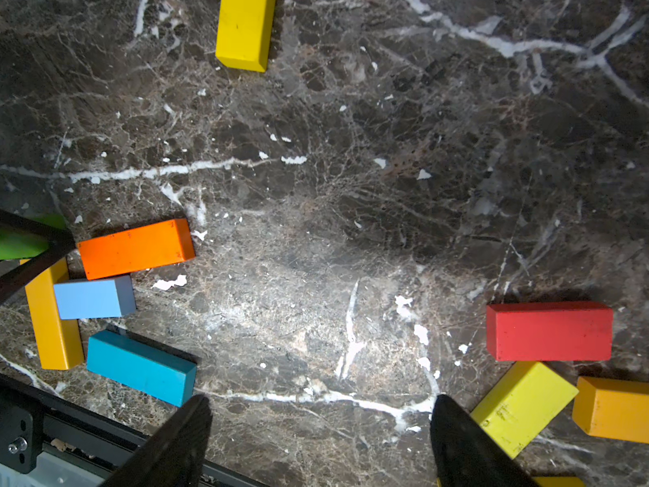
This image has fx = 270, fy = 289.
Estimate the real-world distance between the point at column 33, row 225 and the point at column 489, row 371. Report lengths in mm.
335
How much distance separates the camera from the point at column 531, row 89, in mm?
161
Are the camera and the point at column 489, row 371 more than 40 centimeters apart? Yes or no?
no
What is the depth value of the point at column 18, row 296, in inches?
9.6
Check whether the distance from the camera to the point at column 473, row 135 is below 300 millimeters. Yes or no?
yes
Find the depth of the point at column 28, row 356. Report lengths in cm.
24.8
